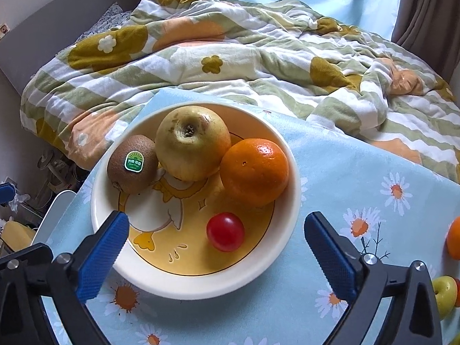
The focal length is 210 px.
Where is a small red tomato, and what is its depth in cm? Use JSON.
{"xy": [225, 231], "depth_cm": 15.6}
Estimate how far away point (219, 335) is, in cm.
13.2
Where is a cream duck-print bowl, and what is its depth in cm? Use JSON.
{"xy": [286, 239], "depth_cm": 14.2}
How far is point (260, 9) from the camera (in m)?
0.681
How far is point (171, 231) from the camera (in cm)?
18.5
